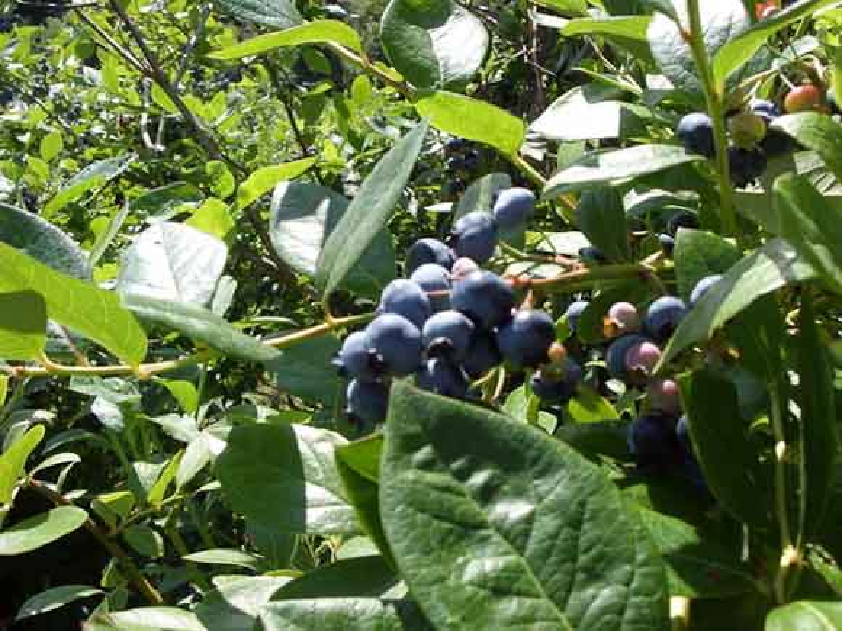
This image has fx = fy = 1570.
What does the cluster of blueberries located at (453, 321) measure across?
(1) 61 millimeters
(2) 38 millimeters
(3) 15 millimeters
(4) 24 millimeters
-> (1) 61 millimeters
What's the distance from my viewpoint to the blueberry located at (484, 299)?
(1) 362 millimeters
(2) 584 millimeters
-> (1) 362 millimeters
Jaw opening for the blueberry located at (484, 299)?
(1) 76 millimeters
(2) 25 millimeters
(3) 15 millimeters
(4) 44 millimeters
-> (3) 15 millimeters
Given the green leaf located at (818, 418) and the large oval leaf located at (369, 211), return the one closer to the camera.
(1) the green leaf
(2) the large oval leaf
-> (1) the green leaf
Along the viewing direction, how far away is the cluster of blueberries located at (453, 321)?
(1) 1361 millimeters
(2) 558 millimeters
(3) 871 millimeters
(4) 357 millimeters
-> (4) 357 millimeters
